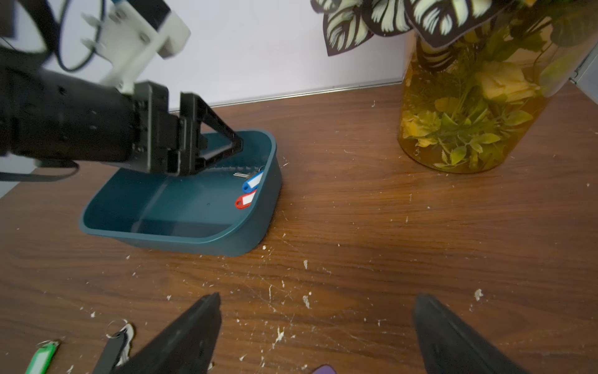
### Camera-to-spot at pixel (x=271, y=153) range? (in cm) Digits only.
27.1

### Camera-to-spot at pixel (x=277, y=66) range? (in cm) Digits only.
45.6

### Camera-to-spot at pixel (x=158, y=39) range? (in cm) Digits only.
18.9

### Camera-to-spot at pixel (x=258, y=257) range? (in cm) Digits only.
26.1

### Camera-to-spot at pixel (x=187, y=342) range? (in cm) Digits only.
7.7

### Camera-to-spot at pixel (x=60, y=88) range? (in cm) Digits only.
13.6

